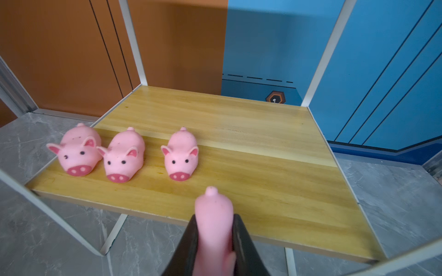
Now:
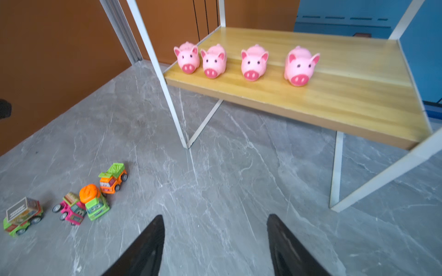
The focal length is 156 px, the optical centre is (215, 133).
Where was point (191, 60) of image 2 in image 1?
[84, 158]
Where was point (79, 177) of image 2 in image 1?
out of view
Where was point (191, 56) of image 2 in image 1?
[83, 152]
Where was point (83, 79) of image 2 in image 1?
out of view
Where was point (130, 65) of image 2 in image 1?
[13, 118]
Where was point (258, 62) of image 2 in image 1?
[186, 160]
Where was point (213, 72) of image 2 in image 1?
[122, 177]
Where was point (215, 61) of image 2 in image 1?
[123, 161]
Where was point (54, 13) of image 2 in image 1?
out of view
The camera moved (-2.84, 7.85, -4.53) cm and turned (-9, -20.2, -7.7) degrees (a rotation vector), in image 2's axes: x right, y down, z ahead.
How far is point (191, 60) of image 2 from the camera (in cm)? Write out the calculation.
Same point in image 1: (84, 158)
Lens distortion: small, but non-square pixels can throw off triangulation
Depth by eye: about 21.3 cm
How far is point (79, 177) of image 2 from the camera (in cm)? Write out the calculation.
Same point in image 1: out of view, so can't triangulate
Depth by eye: about 33.0 cm
